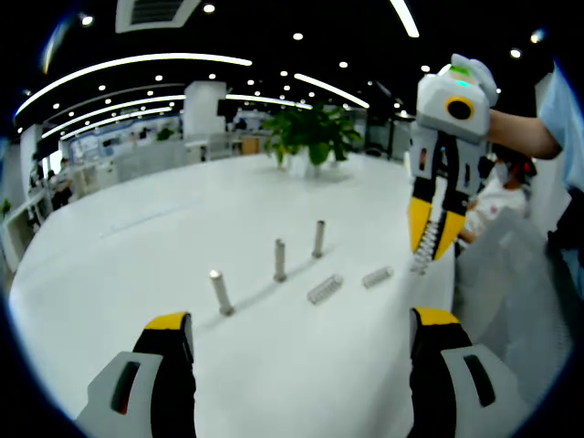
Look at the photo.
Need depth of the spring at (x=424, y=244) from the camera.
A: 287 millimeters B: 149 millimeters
B

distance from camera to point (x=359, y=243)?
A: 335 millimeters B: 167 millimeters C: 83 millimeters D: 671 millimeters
A

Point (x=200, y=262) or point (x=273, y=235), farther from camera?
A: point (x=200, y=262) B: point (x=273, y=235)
B

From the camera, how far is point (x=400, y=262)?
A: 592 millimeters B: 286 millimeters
B

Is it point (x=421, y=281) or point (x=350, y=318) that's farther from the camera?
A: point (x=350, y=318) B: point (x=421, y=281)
B

